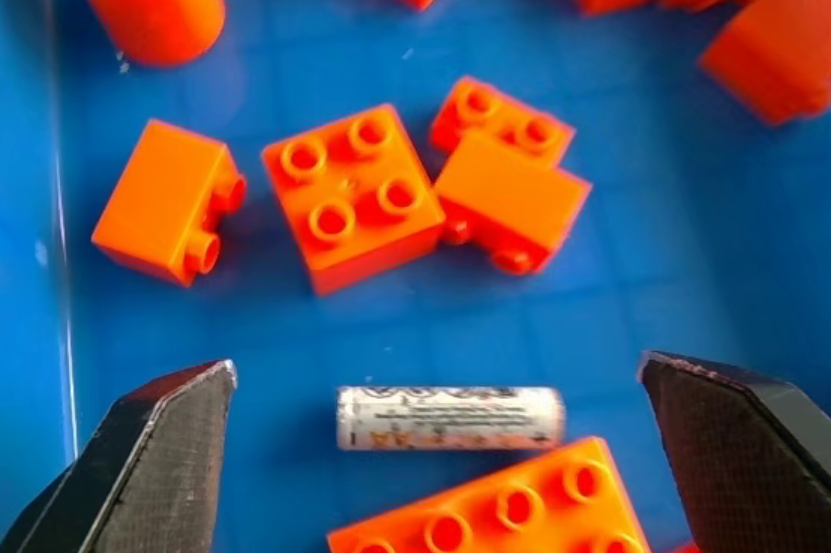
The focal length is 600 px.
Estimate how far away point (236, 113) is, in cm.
15.1
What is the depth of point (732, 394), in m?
0.075
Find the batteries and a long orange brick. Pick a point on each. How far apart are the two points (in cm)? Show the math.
Batteries: at (450, 417), depth ≈ 12.1 cm
Long orange brick: at (494, 550), depth ≈ 11.7 cm
Gap across the image ≈ 2.7 cm
Depth gap = 12.1 − 11.7 = 0.4 cm
Total distance = √(gap across the image² + depth gap²) = √(2.7² + 0.4²) = 2.7 cm
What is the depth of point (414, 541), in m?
0.118
